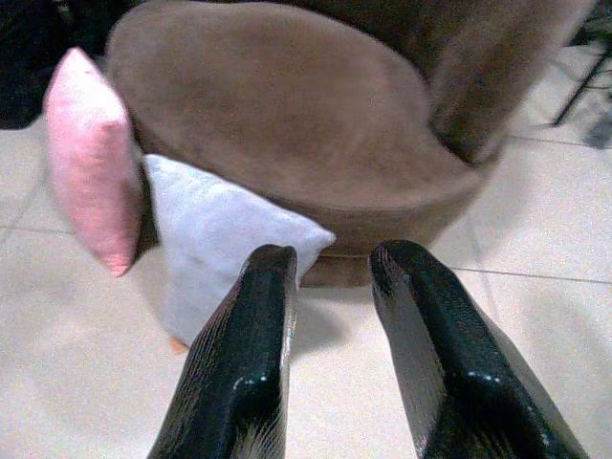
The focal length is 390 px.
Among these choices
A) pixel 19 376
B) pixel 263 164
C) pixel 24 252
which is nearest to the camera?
pixel 263 164

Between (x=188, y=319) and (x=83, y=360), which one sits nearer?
(x=188, y=319)

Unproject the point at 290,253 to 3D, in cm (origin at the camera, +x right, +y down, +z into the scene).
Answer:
(-0.3, 0.7, 9.7)

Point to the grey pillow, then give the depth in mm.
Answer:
(215, 240), 507 mm

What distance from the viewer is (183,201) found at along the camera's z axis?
1.705 feet

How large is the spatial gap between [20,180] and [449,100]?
1034 millimetres

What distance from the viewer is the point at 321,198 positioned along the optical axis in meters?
0.57

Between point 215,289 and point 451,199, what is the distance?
398 mm

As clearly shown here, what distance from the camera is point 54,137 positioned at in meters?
0.70

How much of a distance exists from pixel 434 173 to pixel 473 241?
0.47m

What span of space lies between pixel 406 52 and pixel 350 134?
359 millimetres

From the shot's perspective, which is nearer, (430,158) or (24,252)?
(430,158)

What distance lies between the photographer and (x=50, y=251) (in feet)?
2.90

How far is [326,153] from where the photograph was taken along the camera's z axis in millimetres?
588

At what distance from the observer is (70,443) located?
664 mm

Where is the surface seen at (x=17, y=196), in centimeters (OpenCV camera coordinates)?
(-70.6, -7.3, 97.2)

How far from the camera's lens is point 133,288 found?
2.778 ft

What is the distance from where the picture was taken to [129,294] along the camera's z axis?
838mm
